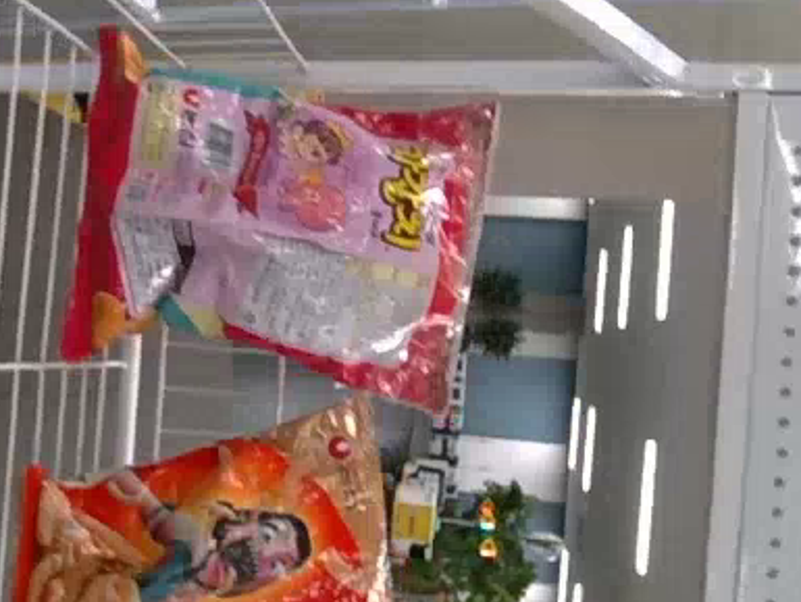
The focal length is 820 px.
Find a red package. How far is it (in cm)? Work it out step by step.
Position in the image: (302, 230)
Edge pixels: (88, 192), (473, 249)
Apparent size = sqrt((473 - 88)**2 + (249 - 192)**2) = 389 px
Actual size ~ 21.1 cm
Distance = focal length * actual size / apparent size = 820 * 21.1 / 389 = 44.5 cm
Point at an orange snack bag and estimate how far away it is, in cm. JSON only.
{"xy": [219, 569], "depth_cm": 41.4}
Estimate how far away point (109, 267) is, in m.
0.420
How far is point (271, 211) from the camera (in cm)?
41.3
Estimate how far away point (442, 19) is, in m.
1.491
